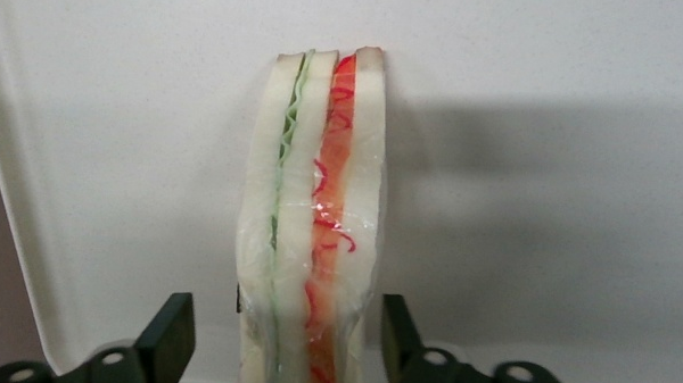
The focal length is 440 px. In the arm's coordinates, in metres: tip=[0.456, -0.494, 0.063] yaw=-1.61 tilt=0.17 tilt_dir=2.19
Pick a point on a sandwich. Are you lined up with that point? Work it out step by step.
Sandwich: at (314, 209)
Going straight down, the gripper lands at: (290, 309)
Gap right in the picture: about 0.012 m
Gap up in the picture: about 0.047 m
Picture right, in the arm's axes = (cos(yaw), sin(yaw)) = (cos(-1.61), sin(-1.61)) = (-0.039, -0.999)
Picture up, in the arm's axes = (-sin(yaw), cos(yaw)) = (0.999, -0.039)
Move = gap right * picture right + gap up * picture up = 0.012 * (-0.039, -0.999) + 0.047 * (0.999, -0.039) = (0.046, -0.014) m
Target = tip + move = (0.456, -0.494) + (0.046, -0.014) = (0.502, -0.508) m
Length of the move = sqrt(0.046^2 + (-0.014)^2) = 0.048 m
Lined up (within 0.02 m)? 0.048 >= 0.02, so no
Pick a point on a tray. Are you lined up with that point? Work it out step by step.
Tray: at (126, 60)
Going straight down, the gripper lands at: (290, 309)
Gap right in the picture: about -0.088 m
Gap up in the picture: about 0.089 m
Picture right, in the arm's axes = (cos(yaw), sin(yaw)) = (cos(-1.61), sin(-1.61)) = (-0.039, -0.999)
Picture up, in the arm's axes = (-sin(yaw), cos(yaw)) = (0.999, -0.039)
Move = gap right * picture right + gap up * picture up = -0.088 * (-0.039, -0.999) + 0.089 * (0.999, -0.039) = (0.092, 0.084) m
Target = tip + move = (0.456, -0.494) + (0.092, 0.084) = (0.548, -0.410) m
Length of the move = sqrt(0.092^2 + 0.084^2) = 0.125 m
Lined up (within 0.02 m)? 0.125 >= 0.02, so no
